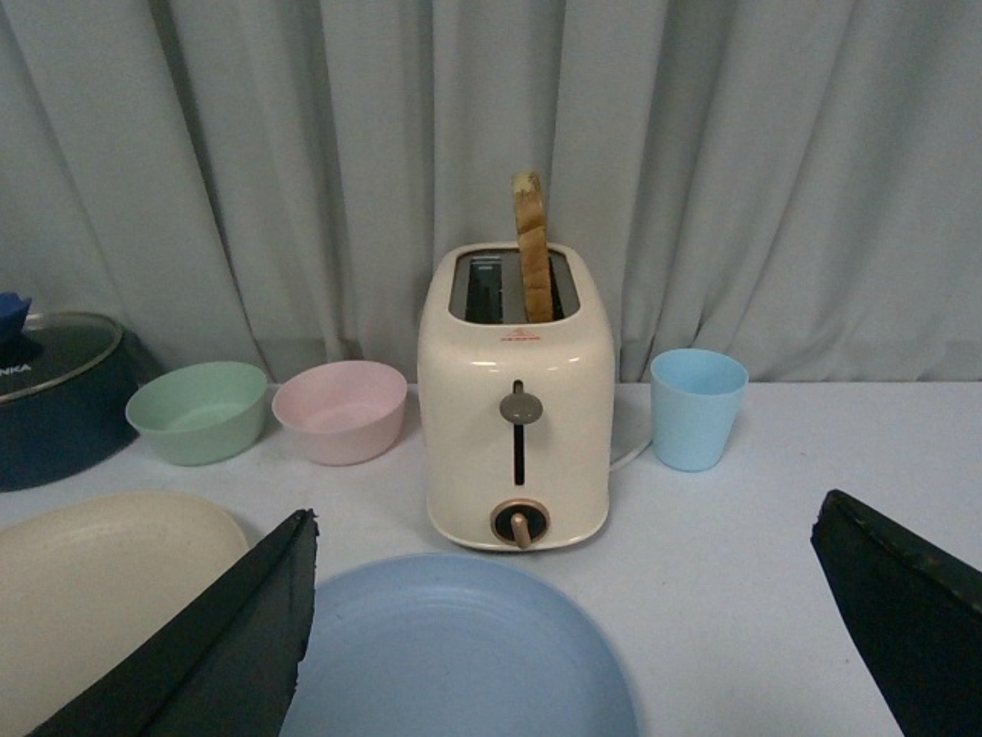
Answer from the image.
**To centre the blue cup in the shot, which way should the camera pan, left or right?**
right

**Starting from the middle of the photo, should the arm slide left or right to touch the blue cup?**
right

